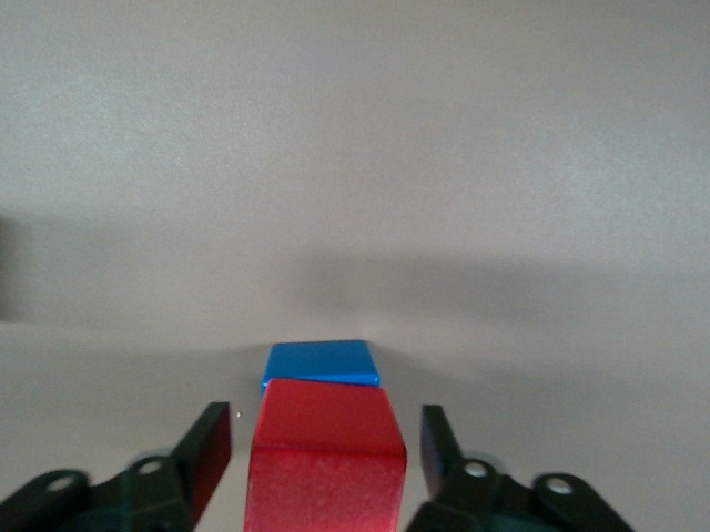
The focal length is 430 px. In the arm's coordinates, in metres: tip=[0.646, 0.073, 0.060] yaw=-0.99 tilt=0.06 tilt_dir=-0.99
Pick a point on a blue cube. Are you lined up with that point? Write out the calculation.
Blue cube: at (344, 360)
Spot straight below the gripper: (329, 423)
Gap right in the image ≈ 0.007 m
Gap up in the image ≈ 0.013 m
Image right, in the arm's axes = (cos(yaw), sin(yaw)) = (cos(-0.99), sin(-0.99)) = (0.549, -0.836)
Image up, in the arm's axes = (-sin(yaw), cos(yaw)) = (0.836, 0.549)
Move = gap right × image right + gap up × image up = 0.007 × (0.549, -0.836) + 0.013 × (0.836, 0.549) = (0.015, 0.001) m
Target = tip + move = (0.646, 0.073) + (0.015, 0.001) = (0.661, 0.074) m
Length of the move = √(0.015² + 0.001²) = 0.015 m
Lined up (within 0.02 m)? 0.015 < 0.02, so yes
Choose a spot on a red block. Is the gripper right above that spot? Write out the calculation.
Red block: at (328, 453)
Spot straight below the gripper: (329, 423)
Gap right in the image ≈ 0.000 m
Gap up in the image ≈ 0.005 m (measured in the arm's xy plane; from this camera angle, the point appears below the landing spot)
Image right, in the arm's axes = (cos(yaw), sin(yaw)) = (cos(-0.99), sin(-0.99)) = (0.549, -0.836)
Image up, in the arm's axes = (-sin(yaw), cos(yaw)) = (0.836, 0.549)
Move = gap right × image right + gap up × image up = 0.000 × (0.549, -0.836) + 0.005 × (0.836, 0.549) = (0.004, 0.003) m
Target = tip + move = (0.646, 0.073) + (0.004, 0.003) = (0.650, 0.076) m
Length of the move = √(0.004² + 0.003²) = 0.005 m
Lined up (within 0.02 m)? 0.005 < 0.02, so yes
